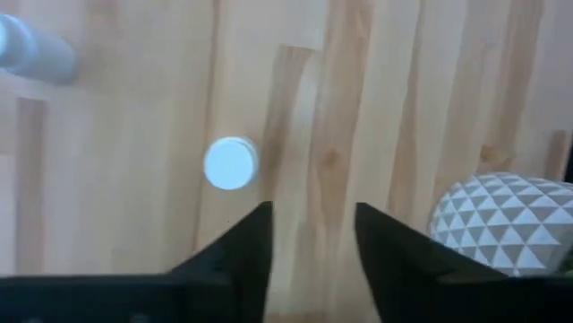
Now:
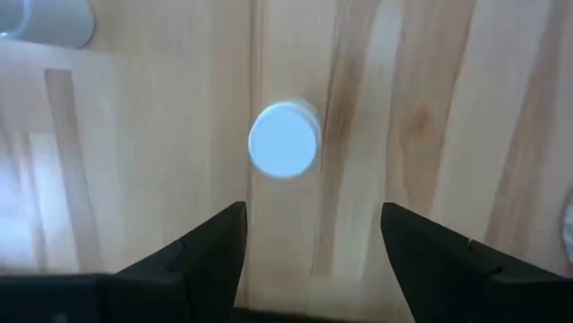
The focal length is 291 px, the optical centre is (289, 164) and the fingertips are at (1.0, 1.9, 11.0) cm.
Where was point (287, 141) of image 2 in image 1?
[233, 163]
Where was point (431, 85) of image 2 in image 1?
[338, 134]
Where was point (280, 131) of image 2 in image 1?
[229, 156]
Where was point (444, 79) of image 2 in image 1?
[346, 130]
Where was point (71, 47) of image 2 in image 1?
[54, 82]
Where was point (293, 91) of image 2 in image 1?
[239, 130]
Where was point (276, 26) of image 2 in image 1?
[229, 82]
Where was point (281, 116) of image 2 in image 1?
[231, 146]
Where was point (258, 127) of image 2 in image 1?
[213, 152]
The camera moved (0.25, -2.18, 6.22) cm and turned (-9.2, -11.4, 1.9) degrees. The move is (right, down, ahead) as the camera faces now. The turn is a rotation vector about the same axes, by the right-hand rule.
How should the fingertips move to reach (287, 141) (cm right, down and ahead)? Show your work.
Match in image 1: (233, 163)
Lens distortion: small
Corrected for the turn = (233, 163) rotated by (9.2, 11.4, -1.9) degrees = (291, 117)
Shift in y = 117 − 141 = -24 px
Pixels from centre = 117 − 164 = -47 px
Depth = (focal length × move down − pixels from centre × move ahead) / shift = (291 × (-2.18) − (-47) × 6.22) / (-24) = (-634.38 − (-292.34)) / (-24) = -342.04 / (-24) = 14.3 cm
Right of the camera = (x − centre x) × depth / focal length = (287 − 289) × 14.3 / 291 = -0.1 cm
Down from the camera = (y − centre y) × depth / focal length = (141 − 164) × 14.3 / 291 = -1.1 cm
From the fingertips = (right, down, depth) − fingertips = (-0.1, -1.1, 14.3) − (1.0, 1.9, 11.0) = (-1.1, -3.0, 3.3) cm
Would the fingertips close on that exact spot? no
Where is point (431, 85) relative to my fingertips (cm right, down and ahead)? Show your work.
Match in image 1: (338, 134)
Lens distortion: small
Corrected for the turn = (338, 134) rotated by (9.2, 11.4, -1.9) degrees = (401, 79)
Shift in x = 401 − 431 = -30 px
Pixels from centre = 401 − 289 = 112 px
Depth = (focal length × move right − pixels from centre × move ahead) / shift = (291 × 0.25 − 112 × 6.22) / (-30) = (72.75 − 696.64) / (-30) = -623.89 / (-30) = 20.8 cm
Right of the camera ≈ 10.3 cm
Down from the camera ≈ -5.7 cm
From the fingertips = (right, down, depth) − fingertips = (10.3, -5.7, 20.8) − (1.0, 1.9, 11.0) = (9.3, -7.6, 9.8) cm
Would the fingertips close on that exact spot? no
